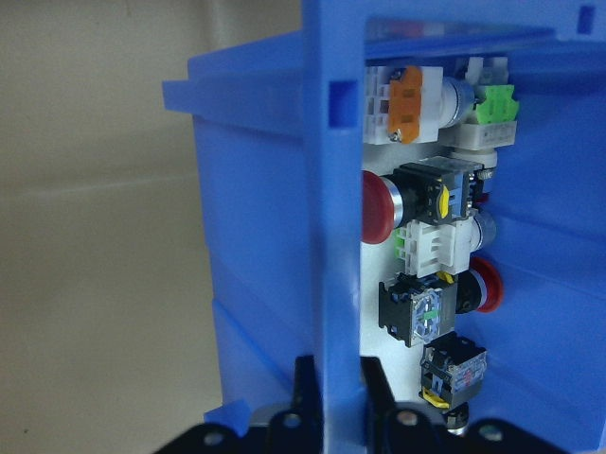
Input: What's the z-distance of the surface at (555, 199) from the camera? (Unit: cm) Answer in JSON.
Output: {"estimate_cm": 25}
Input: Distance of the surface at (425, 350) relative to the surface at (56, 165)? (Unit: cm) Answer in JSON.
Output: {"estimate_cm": 28}
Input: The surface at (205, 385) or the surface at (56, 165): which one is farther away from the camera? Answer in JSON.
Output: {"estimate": "surface at (205, 385)"}
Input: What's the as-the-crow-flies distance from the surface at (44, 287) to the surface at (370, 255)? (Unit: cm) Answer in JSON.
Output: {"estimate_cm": 23}
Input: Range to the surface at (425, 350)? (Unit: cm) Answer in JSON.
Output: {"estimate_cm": 30}
